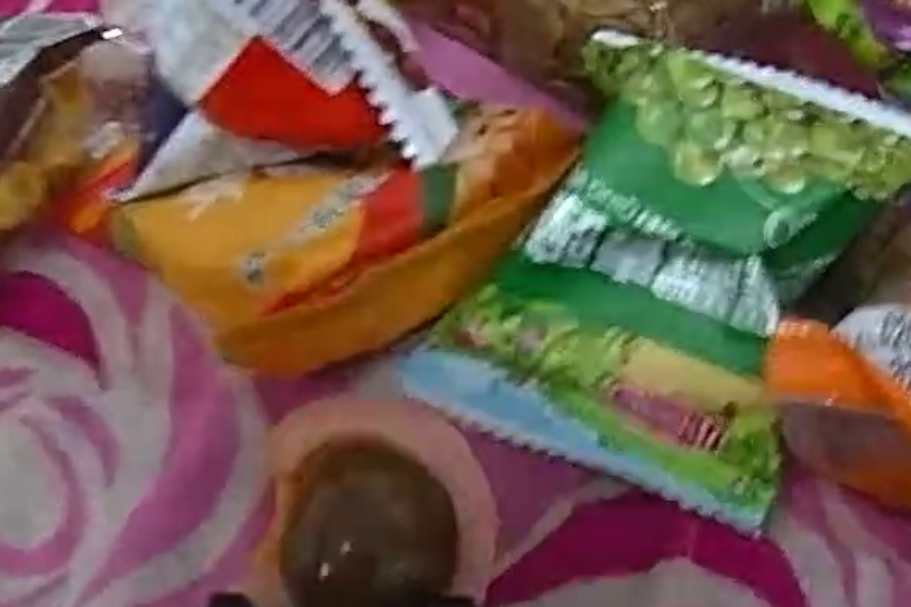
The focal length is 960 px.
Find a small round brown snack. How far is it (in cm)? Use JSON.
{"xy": [374, 524], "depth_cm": 11.7}
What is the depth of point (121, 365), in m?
0.161
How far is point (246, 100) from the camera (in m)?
0.141
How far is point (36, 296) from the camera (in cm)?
17.5
